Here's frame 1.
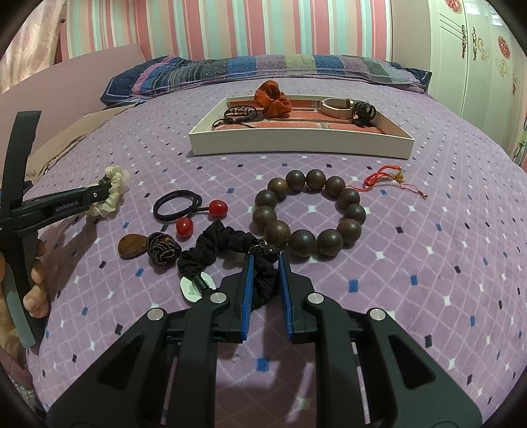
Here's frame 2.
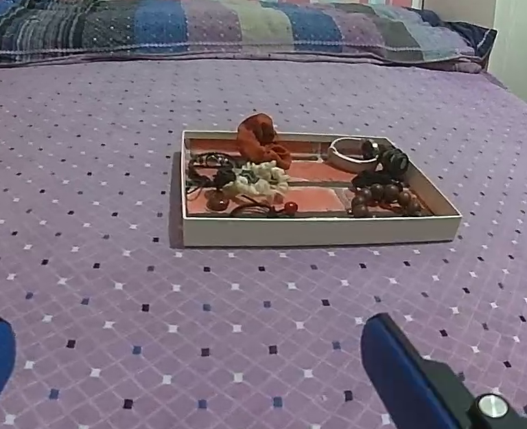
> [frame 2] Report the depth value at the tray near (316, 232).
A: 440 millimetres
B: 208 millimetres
A
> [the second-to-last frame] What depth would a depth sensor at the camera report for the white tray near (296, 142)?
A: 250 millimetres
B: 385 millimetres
A
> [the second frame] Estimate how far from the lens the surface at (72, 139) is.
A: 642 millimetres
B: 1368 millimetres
A
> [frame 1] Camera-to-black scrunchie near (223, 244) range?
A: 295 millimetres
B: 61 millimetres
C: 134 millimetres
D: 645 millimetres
C
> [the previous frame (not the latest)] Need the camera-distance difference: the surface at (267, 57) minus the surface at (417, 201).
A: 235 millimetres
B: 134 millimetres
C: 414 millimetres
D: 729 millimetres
D
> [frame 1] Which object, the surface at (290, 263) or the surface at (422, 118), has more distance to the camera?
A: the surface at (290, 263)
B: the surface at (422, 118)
B
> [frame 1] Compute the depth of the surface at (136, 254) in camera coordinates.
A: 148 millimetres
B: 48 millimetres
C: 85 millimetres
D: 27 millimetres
A
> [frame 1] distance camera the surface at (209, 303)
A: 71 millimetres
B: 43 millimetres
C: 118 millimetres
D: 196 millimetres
A
